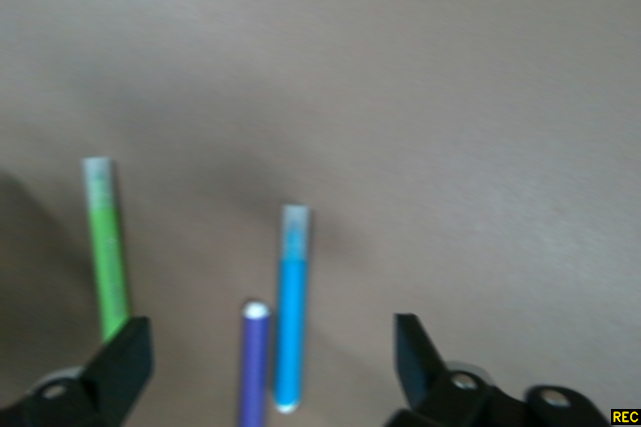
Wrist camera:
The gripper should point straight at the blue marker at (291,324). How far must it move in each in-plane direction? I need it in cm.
right by 0.6 centimeters / down by 4.6 centimeters

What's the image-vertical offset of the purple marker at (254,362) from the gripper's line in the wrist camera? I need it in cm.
down by 7.1 centimeters

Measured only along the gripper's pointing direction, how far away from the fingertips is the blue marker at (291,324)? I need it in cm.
about 9.0 centimeters

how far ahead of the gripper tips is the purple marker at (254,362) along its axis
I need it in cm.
about 8.9 centimeters

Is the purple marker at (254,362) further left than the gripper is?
yes

